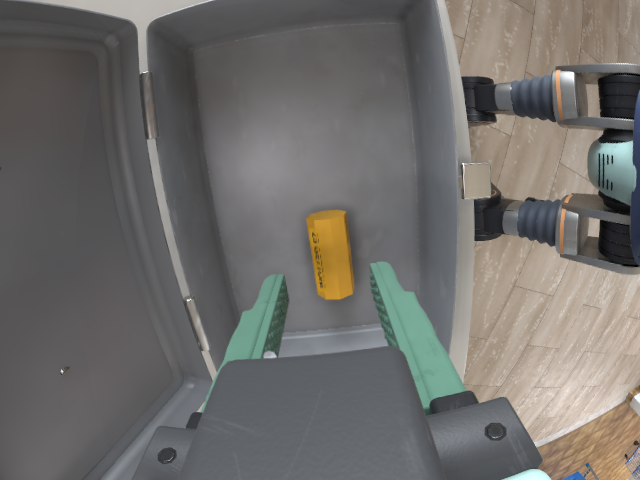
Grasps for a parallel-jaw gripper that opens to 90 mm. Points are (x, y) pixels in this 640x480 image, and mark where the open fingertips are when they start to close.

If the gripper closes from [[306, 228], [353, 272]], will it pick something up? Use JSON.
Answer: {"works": false, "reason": "too_narrow"}

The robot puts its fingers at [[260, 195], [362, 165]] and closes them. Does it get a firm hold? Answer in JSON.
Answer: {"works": false, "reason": "misses"}

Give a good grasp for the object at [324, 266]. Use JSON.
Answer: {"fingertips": [[297, 255], [363, 246]]}

